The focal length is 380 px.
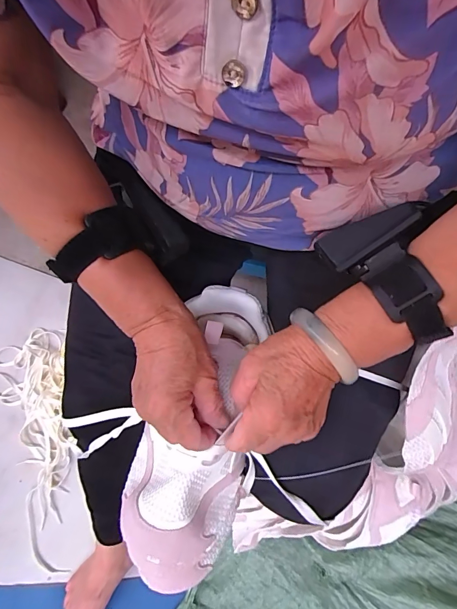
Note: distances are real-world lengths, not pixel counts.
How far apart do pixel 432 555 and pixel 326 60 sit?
67.4 centimetres

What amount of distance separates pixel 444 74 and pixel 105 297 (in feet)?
0.77

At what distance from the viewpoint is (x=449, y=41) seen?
0.16m

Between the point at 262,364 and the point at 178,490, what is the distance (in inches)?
4.97

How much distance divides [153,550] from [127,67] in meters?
0.34

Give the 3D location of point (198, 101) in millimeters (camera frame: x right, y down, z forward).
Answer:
(-17, -115, 215)

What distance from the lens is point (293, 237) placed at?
1.067 ft

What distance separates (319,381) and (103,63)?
0.794 feet

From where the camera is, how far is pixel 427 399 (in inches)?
11.93

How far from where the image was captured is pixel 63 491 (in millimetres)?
656

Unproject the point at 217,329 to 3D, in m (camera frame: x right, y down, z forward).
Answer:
(-0.011, 0.024, 0.364)

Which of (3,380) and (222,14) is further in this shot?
(3,380)

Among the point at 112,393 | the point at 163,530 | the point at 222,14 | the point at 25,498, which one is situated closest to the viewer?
the point at 222,14

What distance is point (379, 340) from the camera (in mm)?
252

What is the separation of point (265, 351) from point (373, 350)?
74mm

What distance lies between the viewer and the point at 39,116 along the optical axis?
0.26m

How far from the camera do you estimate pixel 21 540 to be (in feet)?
2.10

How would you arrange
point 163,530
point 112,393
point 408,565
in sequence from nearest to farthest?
point 163,530
point 112,393
point 408,565

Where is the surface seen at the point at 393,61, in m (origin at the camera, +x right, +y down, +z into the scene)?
(0.073, -0.108, 0.168)

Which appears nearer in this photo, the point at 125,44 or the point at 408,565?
the point at 125,44

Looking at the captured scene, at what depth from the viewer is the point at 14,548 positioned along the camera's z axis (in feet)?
2.08

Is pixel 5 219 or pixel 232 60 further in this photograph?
pixel 5 219

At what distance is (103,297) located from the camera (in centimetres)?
27.5
